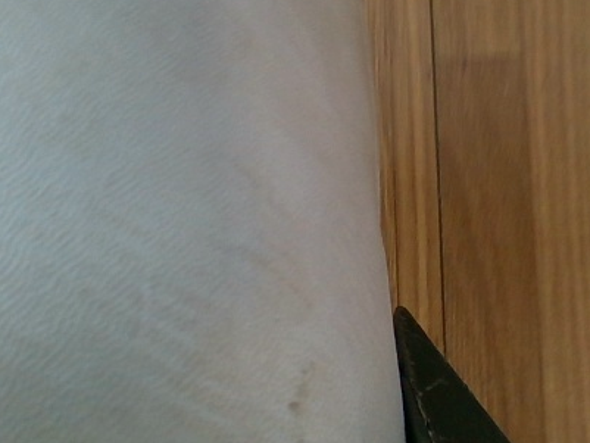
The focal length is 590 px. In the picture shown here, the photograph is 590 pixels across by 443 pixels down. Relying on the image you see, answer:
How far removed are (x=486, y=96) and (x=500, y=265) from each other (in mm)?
66

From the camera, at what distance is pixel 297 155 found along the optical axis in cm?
6.8

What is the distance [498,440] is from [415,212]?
0.532 feet

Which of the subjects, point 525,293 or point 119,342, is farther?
point 525,293

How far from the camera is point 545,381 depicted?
0.21 metres

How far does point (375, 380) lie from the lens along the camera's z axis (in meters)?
0.07

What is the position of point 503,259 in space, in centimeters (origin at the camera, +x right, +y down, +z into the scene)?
(7.8, 1.4, 21.7)

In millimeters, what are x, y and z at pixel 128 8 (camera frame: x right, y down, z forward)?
(-18, -23, 62)

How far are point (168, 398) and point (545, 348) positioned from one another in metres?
0.19

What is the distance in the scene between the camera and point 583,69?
0.713ft

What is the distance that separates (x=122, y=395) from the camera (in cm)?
5.6

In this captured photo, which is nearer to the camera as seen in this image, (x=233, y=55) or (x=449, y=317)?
(x=233, y=55)

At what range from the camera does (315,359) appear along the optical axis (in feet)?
0.21

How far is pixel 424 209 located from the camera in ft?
0.73

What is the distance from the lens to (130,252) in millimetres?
58

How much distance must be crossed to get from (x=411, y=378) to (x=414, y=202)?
158mm
